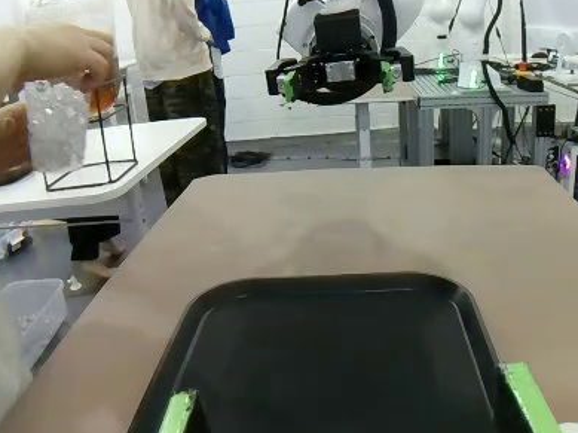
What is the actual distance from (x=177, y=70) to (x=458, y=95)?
47.18 inches

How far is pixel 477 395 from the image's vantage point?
0.365 meters

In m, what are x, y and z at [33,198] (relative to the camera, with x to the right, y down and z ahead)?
(-0.457, -0.034, 0.886)

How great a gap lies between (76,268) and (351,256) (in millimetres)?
2133

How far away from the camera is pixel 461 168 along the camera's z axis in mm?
843

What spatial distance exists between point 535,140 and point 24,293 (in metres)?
2.184

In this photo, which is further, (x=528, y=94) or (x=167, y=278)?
(x=528, y=94)

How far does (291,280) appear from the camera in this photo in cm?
52.8

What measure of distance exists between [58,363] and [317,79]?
37.6 centimetres

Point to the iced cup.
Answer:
[54,127]

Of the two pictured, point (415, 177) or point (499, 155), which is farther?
point (499, 155)

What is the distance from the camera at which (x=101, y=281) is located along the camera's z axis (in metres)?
2.351

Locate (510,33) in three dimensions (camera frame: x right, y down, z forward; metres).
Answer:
(1.345, -1.152, 3.000)

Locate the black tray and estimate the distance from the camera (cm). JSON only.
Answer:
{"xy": [329, 402], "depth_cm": 37.8}

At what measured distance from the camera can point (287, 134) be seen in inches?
171.65

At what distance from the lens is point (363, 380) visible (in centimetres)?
39.8

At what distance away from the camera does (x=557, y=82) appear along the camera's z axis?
2.158 meters

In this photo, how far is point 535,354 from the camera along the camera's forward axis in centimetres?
39.9

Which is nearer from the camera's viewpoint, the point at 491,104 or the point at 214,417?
the point at 214,417
